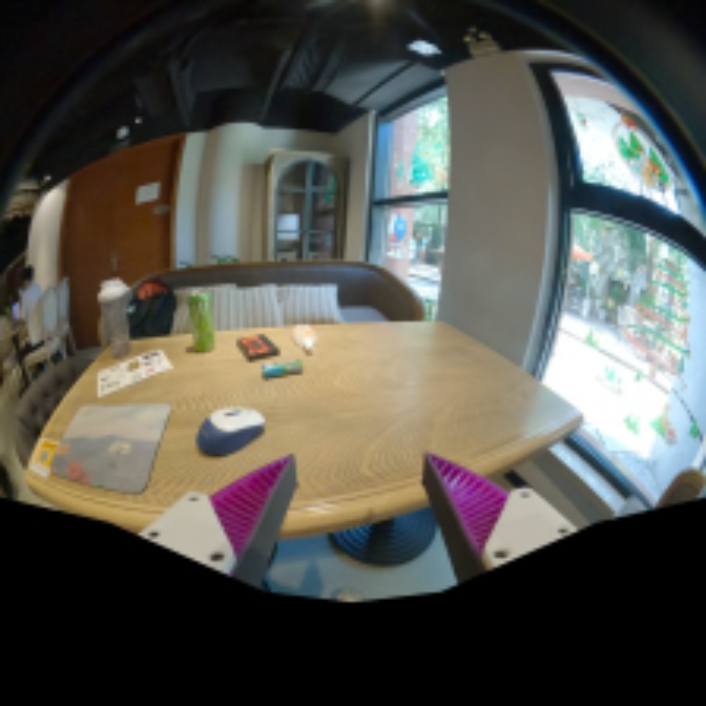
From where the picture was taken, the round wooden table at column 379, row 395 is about 51 centimetres away.
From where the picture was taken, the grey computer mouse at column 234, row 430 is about 35 centimetres away.
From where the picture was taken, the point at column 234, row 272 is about 158 centimetres away.
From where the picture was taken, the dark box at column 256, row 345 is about 65 centimetres away.
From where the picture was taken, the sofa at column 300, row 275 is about 167 centimetres away.
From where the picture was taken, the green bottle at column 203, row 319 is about 60 centimetres away.
